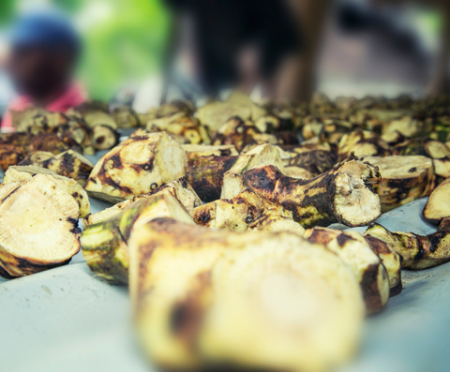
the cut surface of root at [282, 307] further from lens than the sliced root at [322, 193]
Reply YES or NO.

NO.

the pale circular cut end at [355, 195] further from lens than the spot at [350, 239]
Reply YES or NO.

YES.

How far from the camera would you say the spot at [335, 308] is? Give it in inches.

6.8 inches.

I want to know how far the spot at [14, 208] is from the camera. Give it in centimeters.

26.8 centimeters.

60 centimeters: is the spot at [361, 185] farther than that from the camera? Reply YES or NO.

NO.

